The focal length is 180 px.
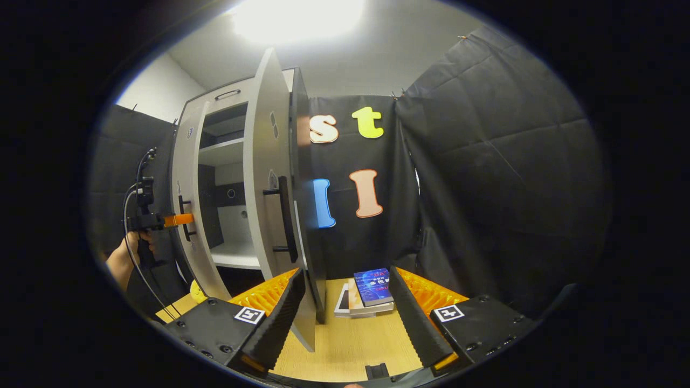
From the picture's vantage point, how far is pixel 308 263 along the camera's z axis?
18.50 inches

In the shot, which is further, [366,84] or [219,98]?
[366,84]

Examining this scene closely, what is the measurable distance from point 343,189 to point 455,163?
62.8cm

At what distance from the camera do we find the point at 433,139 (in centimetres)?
74.3

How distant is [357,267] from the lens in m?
1.013

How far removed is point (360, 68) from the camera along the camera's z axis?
1082 mm

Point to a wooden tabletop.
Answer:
(350,345)

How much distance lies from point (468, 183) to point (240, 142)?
841 mm

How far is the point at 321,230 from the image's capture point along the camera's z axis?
985mm

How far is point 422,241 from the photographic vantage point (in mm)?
965

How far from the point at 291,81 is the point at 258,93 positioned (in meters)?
0.356

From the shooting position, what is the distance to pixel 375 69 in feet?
3.569

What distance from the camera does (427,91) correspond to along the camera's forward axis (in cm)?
67.5

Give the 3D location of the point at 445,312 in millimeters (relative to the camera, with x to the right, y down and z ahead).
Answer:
(51, 66, 60)

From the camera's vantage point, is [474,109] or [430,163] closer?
[474,109]

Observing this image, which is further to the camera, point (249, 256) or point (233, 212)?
point (233, 212)

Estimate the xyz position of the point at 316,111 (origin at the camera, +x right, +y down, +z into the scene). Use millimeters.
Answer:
(-200, -647, 1011)

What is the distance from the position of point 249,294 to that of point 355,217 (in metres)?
0.936
